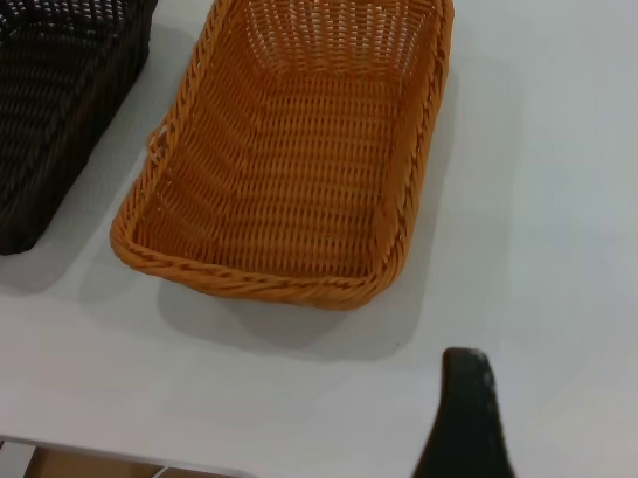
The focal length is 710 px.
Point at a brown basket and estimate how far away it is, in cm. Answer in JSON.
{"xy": [276, 191], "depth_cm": 55.5}
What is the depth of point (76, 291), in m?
0.530
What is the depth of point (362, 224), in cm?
53.4
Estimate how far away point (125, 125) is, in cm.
61.0
